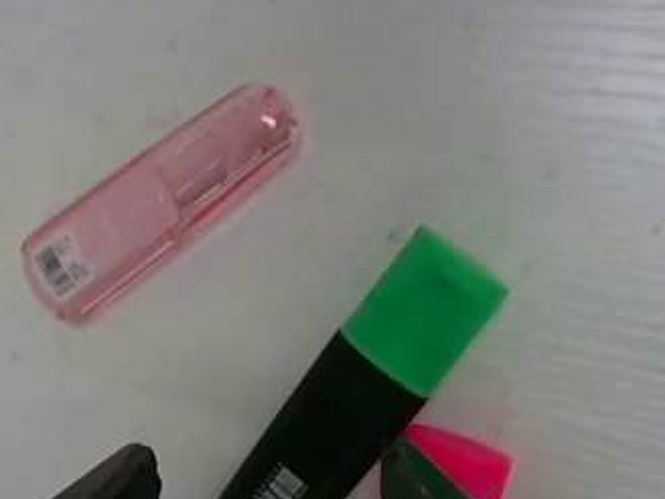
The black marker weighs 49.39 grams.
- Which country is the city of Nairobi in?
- Kenya
- The green cap at <426, 313> is on the left or the right of the end effector?
- Right
- How far would my fingertips travel in a straight line to get to the translucent pink highlighter at <161, 199>?
- 9 centimeters
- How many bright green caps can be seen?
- There is one bright green cap.
- Is it a move to the right to line the TCP up with the pink cap at <469, 463>? (yes/no)
- Yes
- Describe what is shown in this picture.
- A see-through pink item lies on a pale surface near a black marker with a green cap, with a bright pink object partly hidden behind the marker and dark gripper parts at the bottom edge.
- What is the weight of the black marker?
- 49.39 grams
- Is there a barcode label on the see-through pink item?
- Yes, there is a barcode label at one end of it.
